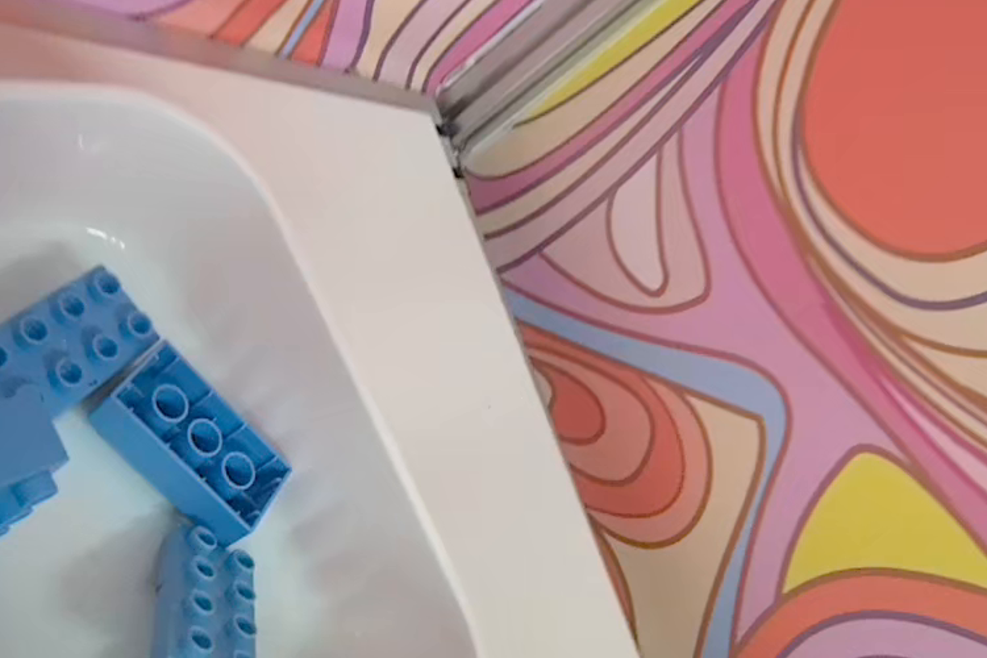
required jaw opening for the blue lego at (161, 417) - 38 mm.
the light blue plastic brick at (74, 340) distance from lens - 289 mm.
